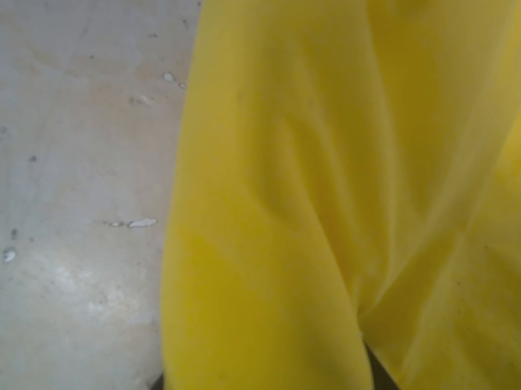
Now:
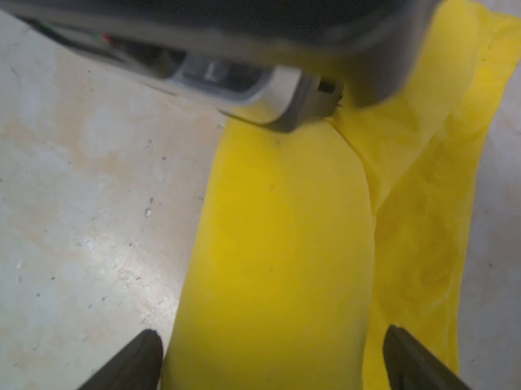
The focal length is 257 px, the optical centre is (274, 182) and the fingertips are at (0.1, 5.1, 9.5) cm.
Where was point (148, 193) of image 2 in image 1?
[6, 222]
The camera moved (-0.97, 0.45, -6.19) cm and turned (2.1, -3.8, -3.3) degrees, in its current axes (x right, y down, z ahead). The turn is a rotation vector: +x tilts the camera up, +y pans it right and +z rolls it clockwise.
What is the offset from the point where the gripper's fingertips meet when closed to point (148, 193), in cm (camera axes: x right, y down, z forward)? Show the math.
Match in image 1: (6, 222)
Lens distortion: small
With the camera's turn undone = (6, 222) rotated by (-2.1, 3.8, 3.3) degrees = (36, 215)
Shift in x = 36 - 148 = -112 px
Pixels from centre = 36 - 274 = -238 px
Depth = (focal length * move right - pixels from centre * move ahead) / shift = (257 * (-0.97) - (-238) * (-6.19)) / (-112) = (-249.29 - 1473.22) / (-112) = -1722.51 / (-112) = 15.4 cm
Right of the camera = (x - centre x) * depth / focal length = (148 - 274) * 15.4 / 257 = -7.6 cm
Down from the camera = (y - centre y) * depth / focal length = (193 - 182) * 15.4 / 257 = 0.7 cm
Offset = (right, down, depth) - fingertips = (-7.6, 0.7, 15.4) - (0.1, 5.1, 9.5) = (-7.7, -4.4, 5.9) cm
Between the fingers? no
